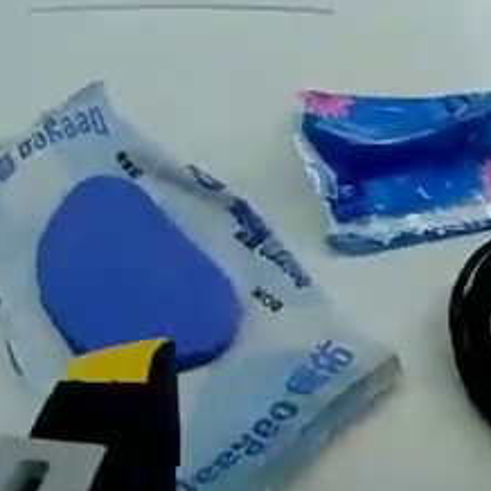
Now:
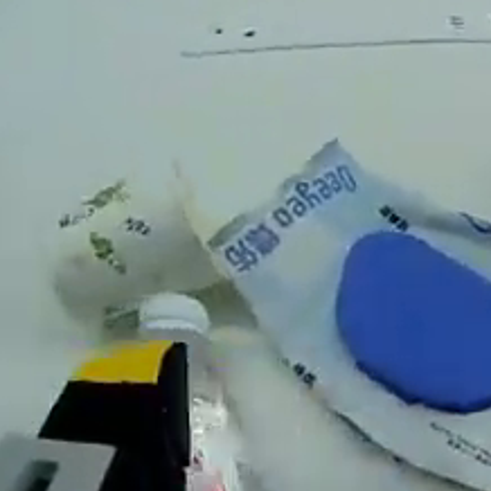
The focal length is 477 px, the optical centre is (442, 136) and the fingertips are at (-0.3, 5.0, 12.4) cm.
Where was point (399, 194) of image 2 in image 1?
[140, 142]
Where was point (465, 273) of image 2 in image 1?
[169, 228]
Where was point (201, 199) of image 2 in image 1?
out of view
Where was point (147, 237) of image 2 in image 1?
out of view
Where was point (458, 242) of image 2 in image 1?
[183, 196]
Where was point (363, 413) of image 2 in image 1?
[25, 346]
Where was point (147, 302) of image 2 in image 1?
out of view
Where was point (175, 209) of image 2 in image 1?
out of view
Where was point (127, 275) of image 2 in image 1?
out of view
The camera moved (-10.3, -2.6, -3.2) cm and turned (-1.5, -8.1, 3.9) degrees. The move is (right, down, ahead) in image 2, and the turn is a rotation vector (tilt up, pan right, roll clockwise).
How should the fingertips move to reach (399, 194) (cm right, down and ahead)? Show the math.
Match in image 1: (140, 142)
Lens distortion: too large to triangulate
Estimated depth ~ 26.5 cm
Right of the camera = (x - centre x) * depth / focal length = (399 - 442) * 26.5 / 477 = -2.4 cm
Down from the camera = (y - centre y) * depth / focal length = (194 - 136) * 26.5 / 477 = 3.2 cm
Offset = (right, down, depth) - fingertips = (-2.4, 3.2, 26.5) - (-0.3, 5.0, 12.4) = (-2.1, -1.8, 14.1) cm
Between the fingers? no
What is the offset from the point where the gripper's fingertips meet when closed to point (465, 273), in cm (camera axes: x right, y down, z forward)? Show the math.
Match in image 1: (169, 228)
Lens distortion: too large to triangulate
Estimated depth ~ 23.2 cm
Right of the camera ~ 1.1 cm
Down from the camera ~ 6.9 cm
Offset = (right, down, depth) - fingertips = (1.1, 6.9, 23.2) - (-0.3, 5.0, 12.4) = (1.4, 1.9, 10.8) cm
Between the fingers? no
